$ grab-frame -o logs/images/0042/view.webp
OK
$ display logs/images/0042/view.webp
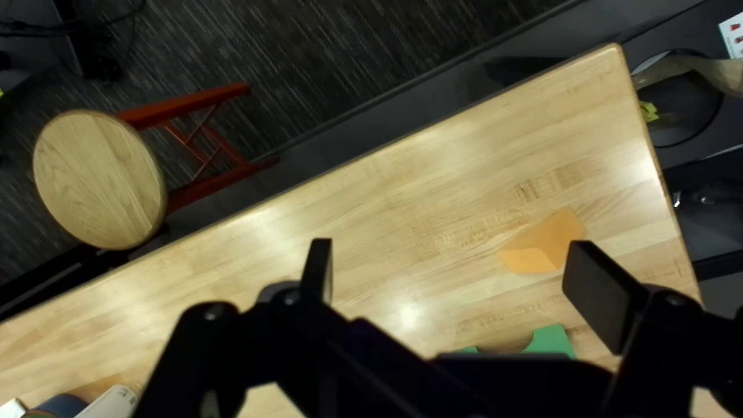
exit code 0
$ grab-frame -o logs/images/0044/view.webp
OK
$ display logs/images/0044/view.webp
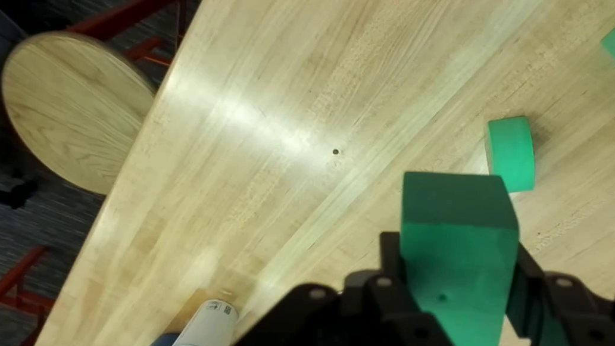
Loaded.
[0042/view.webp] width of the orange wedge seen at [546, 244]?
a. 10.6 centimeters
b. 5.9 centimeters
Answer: b
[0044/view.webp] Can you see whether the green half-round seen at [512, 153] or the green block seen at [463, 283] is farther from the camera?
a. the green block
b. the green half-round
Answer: b
